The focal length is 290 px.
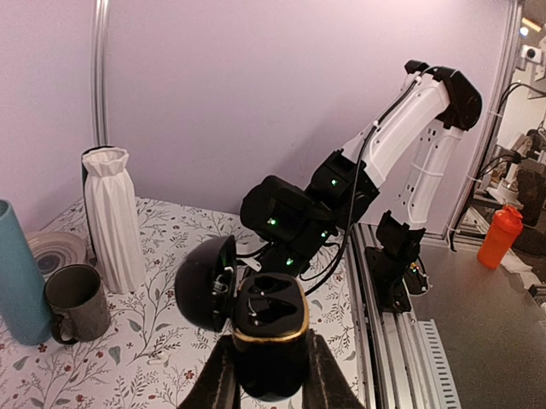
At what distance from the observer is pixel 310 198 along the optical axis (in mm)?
358

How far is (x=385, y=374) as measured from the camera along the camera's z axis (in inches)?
3.20

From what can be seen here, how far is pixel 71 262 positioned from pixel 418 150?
2.214 feet

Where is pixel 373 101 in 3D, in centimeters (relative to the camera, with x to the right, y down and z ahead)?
(23.7, -22.7, 61.4)

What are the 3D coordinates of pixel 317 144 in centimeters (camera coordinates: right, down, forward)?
(11.3, -13.4, 67.9)

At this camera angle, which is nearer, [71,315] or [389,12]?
[71,315]

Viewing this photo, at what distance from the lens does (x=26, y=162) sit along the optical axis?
473 millimetres

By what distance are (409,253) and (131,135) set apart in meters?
0.734

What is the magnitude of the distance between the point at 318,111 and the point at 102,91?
579 millimetres

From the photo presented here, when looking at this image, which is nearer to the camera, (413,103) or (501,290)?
(413,103)

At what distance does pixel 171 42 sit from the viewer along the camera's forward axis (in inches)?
23.79

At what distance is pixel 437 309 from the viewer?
1.609 ft

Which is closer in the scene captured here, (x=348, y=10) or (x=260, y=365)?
(x=260, y=365)

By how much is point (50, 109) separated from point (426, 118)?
74.8cm

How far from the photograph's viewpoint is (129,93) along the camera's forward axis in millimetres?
674

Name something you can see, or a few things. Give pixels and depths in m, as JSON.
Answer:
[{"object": "lid", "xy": [205, 280], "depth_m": 0.073}, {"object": "charging case", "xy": [271, 319], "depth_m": 0.076}]

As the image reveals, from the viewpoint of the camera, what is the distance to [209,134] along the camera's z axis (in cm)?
70.1

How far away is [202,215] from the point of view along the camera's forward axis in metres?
0.707
